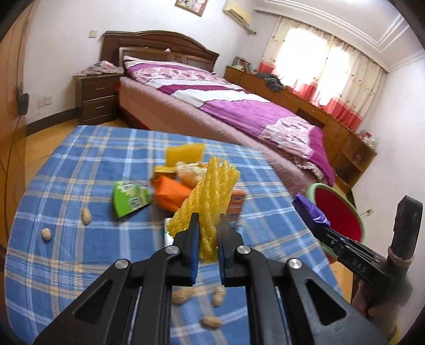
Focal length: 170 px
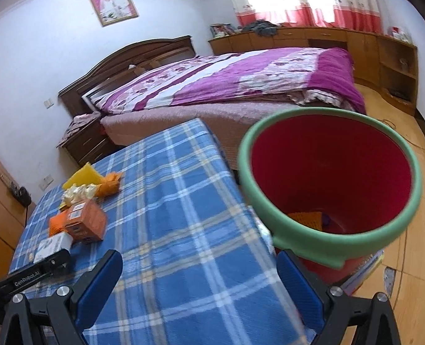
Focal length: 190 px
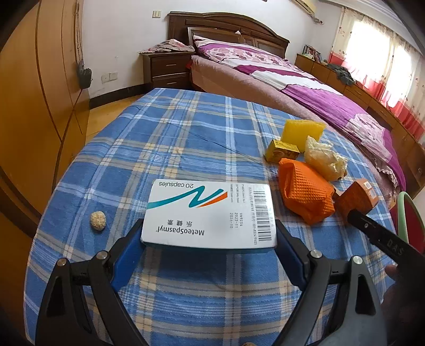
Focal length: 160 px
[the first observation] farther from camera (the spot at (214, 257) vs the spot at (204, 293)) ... the spot at (204, 293)
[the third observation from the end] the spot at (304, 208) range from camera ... 20 cm
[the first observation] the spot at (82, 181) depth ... 22 cm
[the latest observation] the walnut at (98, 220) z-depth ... 12 cm
